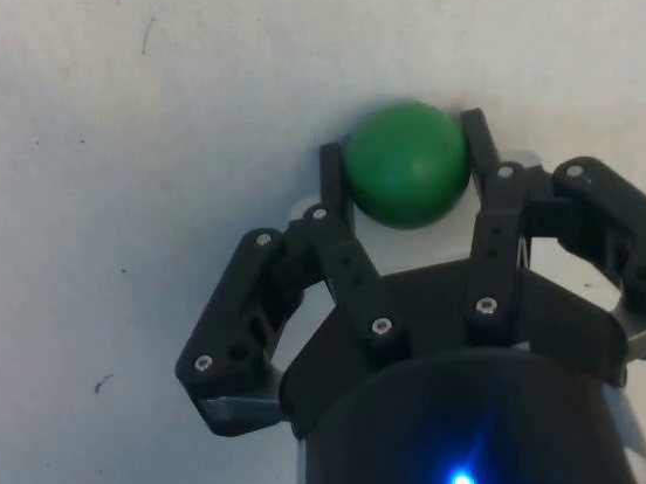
### From where this photo was taken, how far away is point (618, 33)? Answer in centimeters. No need to be exact. Tell me briefly.
Estimated at 24 cm.

### From where this photo was taken, how far away is point (404, 23)? Answer in centimeters. No need to be exact. Tell me briefly.
Estimated at 23 cm.

### From where this photo was taken, how far away is point (205, 290)? Answer in centimeters. No need to be exact. Tell me briefly.
Estimated at 30 cm.

### From where this photo was taken, how far away is point (610, 60)? Answer in centimeters. No need to be exact. Tell me briefly.
Estimated at 25 cm.

### From where this photo was taken, how far away is point (109, 205)? Answer in centimeters. No need to be exact. Tell me briefly.
Estimated at 27 cm.

### From where this photo was taken, how far away is point (139, 438)? Answer in centimeters. No need to be exact. Tell me briefly.
Estimated at 35 cm.

### What's the range from the camera to point (232, 199)? Answer in centimeters. No need to be exact. Tell me briefly.
27 cm, roughly.

